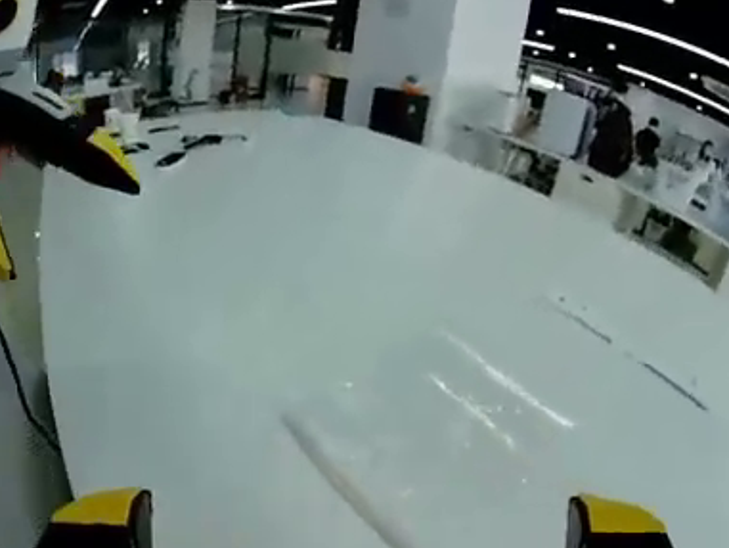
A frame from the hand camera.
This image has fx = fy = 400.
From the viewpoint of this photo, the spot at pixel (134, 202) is 63 centimeters away.
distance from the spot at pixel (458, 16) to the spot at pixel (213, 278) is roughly 283 centimeters
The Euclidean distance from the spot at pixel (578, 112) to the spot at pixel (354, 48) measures 198 centimeters.
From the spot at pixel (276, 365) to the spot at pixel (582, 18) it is 591 centimeters.
